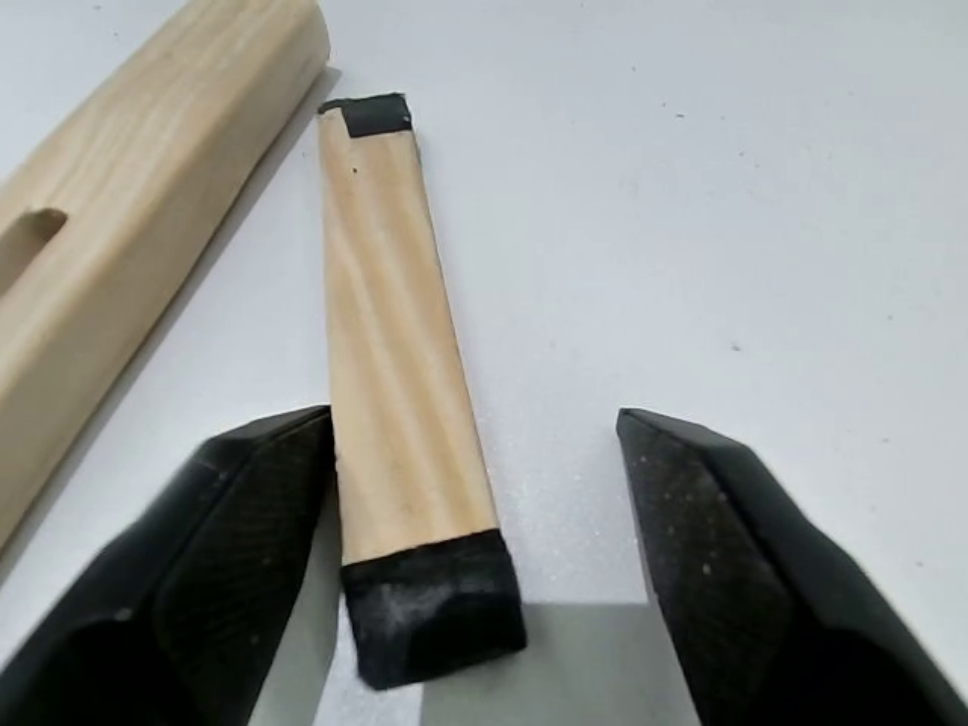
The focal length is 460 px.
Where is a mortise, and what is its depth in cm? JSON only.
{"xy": [32, 230], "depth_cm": 10.3}
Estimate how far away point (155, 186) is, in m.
0.11
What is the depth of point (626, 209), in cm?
12.8
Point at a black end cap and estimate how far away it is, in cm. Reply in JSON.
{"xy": [434, 608], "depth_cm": 7.4}
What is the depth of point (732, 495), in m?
0.06
